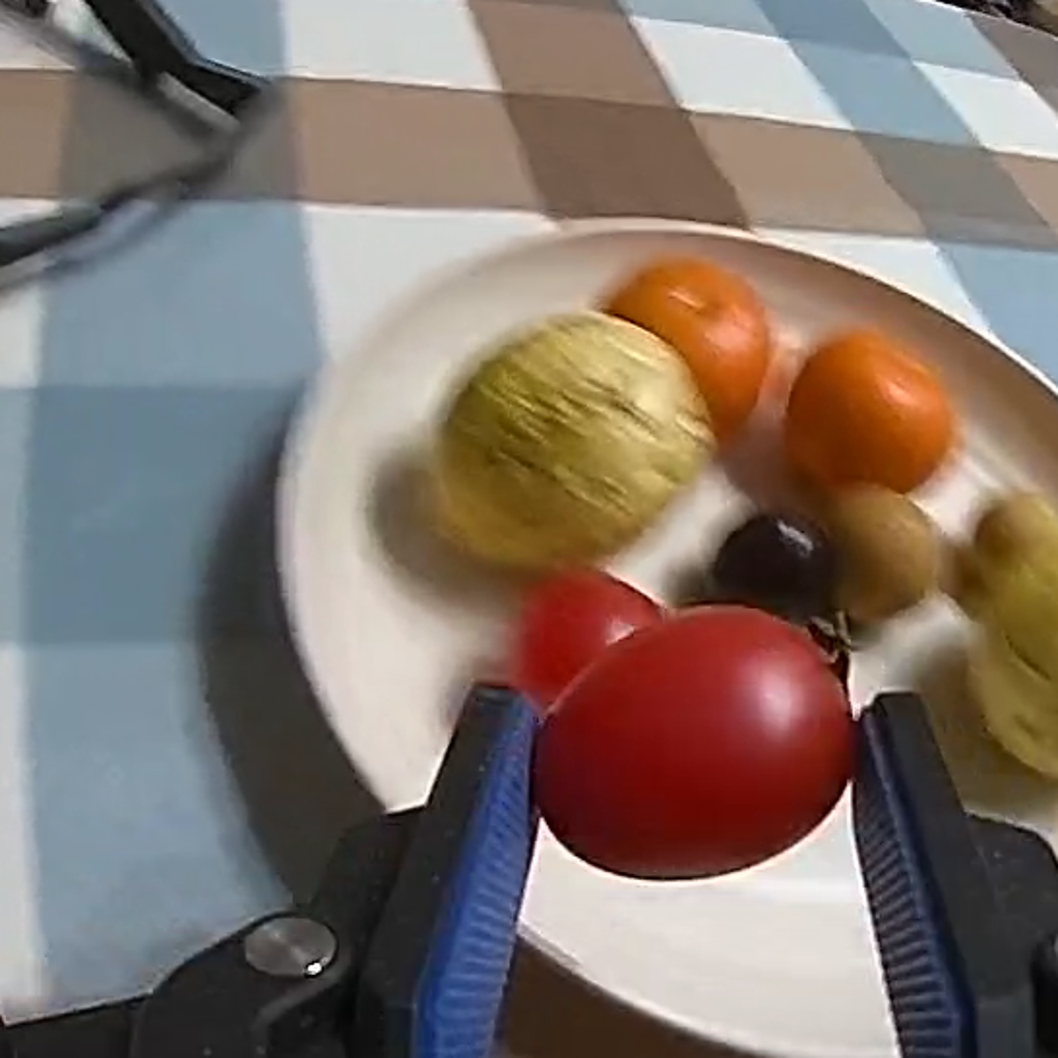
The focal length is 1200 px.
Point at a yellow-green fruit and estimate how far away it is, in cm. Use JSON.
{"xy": [570, 435], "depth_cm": 23.2}
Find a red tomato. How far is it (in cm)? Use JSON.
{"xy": [700, 750], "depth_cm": 12.1}
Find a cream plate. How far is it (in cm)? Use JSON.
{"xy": [764, 960], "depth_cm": 21.3}
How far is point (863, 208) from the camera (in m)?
0.438
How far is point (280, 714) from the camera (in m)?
0.222
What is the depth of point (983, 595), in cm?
28.8
